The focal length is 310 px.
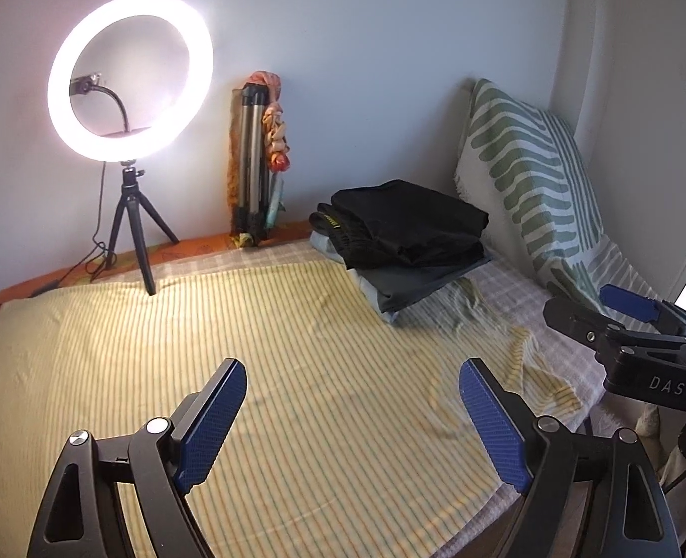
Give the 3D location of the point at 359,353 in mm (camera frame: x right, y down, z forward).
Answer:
(21, 94, 381)

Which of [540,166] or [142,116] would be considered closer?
[142,116]

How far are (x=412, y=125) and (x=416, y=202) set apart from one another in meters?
0.26

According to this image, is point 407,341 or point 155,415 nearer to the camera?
point 155,415

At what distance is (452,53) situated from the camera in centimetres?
56.4

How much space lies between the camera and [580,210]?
2.432 feet

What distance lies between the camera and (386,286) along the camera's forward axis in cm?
40.3

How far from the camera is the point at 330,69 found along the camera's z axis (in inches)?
19.29

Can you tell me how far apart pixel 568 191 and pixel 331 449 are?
920 millimetres

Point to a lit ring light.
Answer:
[130, 76]

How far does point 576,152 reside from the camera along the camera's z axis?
765 millimetres

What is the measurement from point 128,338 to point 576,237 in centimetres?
106.5

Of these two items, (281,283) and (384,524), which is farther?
(281,283)

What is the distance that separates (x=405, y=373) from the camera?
36.2cm

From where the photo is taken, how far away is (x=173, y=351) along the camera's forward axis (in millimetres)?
340

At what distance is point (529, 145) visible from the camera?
609mm

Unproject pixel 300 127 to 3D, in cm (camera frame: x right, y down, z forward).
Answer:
(-8.4, -29.4, 54.4)

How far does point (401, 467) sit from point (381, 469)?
2.0 cm
